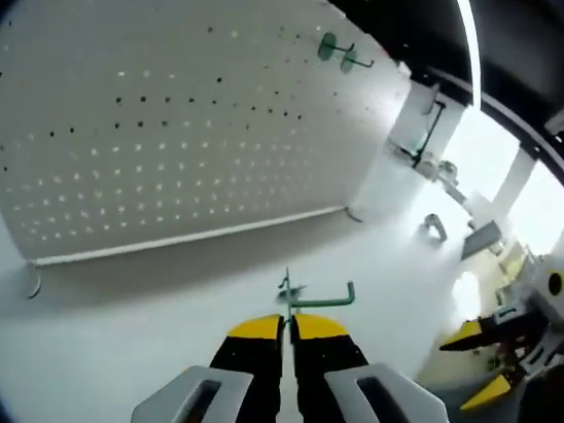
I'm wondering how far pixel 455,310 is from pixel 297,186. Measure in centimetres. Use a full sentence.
The distance from pixel 297,186 to pixel 455,310 is 48.0 cm.

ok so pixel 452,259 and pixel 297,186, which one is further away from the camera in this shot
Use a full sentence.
Looking at pixel 452,259 and pixel 297,186, the one further back is pixel 452,259.

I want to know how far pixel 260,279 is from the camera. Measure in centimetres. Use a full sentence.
The camera sees pixel 260,279 at a depth of 30.4 cm.

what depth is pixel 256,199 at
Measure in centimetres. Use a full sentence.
Looking through the camera, pixel 256,199 is about 35.0 cm away.

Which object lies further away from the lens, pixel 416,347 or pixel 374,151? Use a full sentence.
In this photo, of pixel 416,347 and pixel 374,151, the more distant one is pixel 374,151.

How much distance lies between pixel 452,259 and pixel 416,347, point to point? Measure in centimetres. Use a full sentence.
The Euclidean distance from pixel 452,259 to pixel 416,347 measures 45.8 cm.

